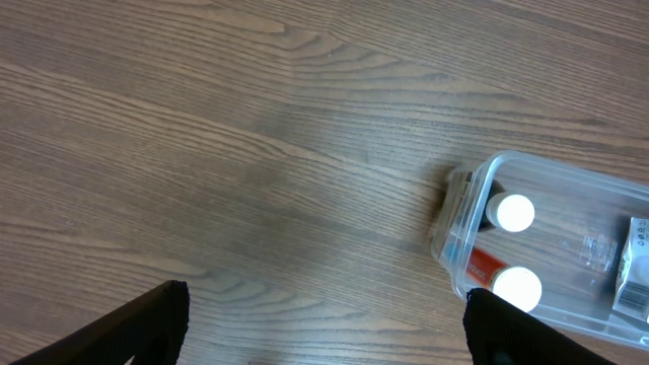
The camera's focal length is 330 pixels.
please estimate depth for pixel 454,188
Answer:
34.7 cm
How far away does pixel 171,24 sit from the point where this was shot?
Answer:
35.4 cm
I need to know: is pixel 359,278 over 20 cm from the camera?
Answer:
yes
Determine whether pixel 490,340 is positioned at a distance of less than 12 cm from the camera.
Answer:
yes
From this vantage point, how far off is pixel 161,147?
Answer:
35.9 cm
